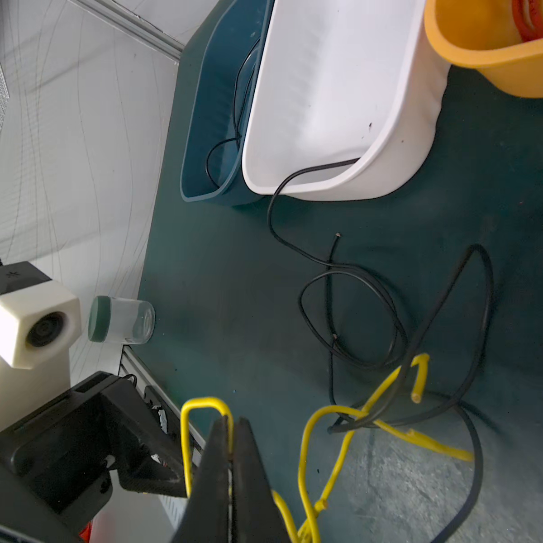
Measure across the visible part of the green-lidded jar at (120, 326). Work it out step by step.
Physical size ≈ 8.3 cm
Endpoints: (119, 343), (123, 298)
Size in the image = √((123 − 119)² + (343 − 298)²) = 45 px
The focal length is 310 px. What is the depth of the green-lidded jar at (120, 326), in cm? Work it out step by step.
Distance = focal length × physical size / size in the image = 310 × 8.3 / 45 = 57.2 cm
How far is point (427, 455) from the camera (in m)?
0.19
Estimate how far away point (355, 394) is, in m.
0.23
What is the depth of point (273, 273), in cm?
33.7
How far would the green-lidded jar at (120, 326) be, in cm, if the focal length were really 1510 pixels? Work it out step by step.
Distance = focal length × physical size / size in the image = 1510 × 8.3 / 45 = 278.5 cm
